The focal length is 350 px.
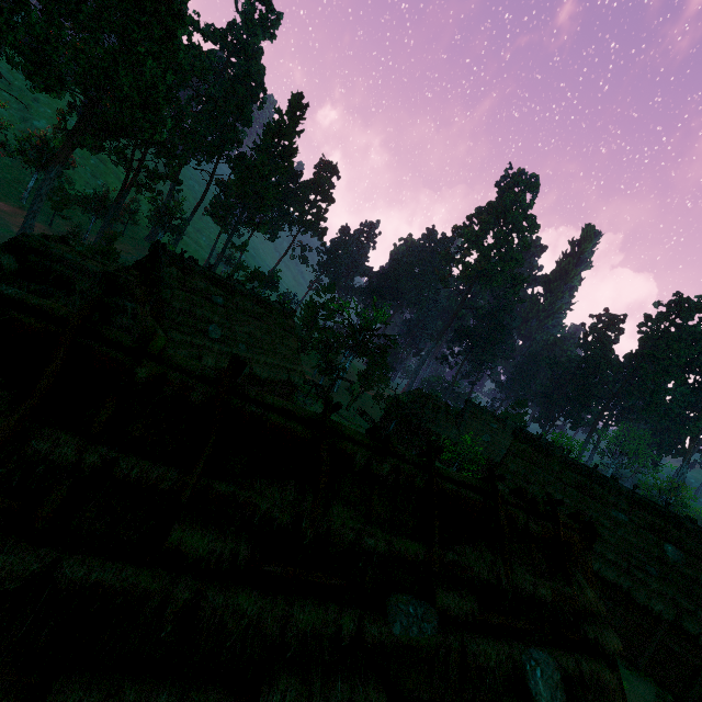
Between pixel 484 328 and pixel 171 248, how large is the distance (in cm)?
6046

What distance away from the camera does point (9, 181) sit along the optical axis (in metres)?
45.1

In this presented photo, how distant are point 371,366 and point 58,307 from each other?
48502 mm

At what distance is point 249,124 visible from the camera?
51.9 metres

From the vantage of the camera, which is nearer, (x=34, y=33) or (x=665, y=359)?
(x=34, y=33)

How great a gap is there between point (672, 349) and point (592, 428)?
64.6 feet

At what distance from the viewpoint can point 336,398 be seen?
45500 mm

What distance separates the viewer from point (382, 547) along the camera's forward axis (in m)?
5.33

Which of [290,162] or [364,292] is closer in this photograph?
[290,162]

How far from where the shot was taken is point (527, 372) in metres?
78.6

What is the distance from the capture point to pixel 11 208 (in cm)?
4019

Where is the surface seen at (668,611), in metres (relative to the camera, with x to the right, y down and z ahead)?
(15.93, 13.07, 17.61)

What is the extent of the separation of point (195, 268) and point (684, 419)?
9798 cm

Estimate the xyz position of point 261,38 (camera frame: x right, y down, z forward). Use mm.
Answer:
(-14119, -49287, 55438)

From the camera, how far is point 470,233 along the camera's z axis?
2827 inches

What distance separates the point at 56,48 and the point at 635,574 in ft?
177

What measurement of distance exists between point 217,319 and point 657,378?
75883mm

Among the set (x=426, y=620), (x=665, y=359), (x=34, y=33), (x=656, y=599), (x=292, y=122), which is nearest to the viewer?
(x=426, y=620)

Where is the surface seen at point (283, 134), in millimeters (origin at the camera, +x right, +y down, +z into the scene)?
(-10756, -34543, 55969)

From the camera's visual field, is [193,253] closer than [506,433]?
No

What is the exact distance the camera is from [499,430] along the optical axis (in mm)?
42938

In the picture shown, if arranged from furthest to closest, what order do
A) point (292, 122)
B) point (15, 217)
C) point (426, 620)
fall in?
point (292, 122) → point (15, 217) → point (426, 620)

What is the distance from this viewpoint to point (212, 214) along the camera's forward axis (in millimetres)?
56531
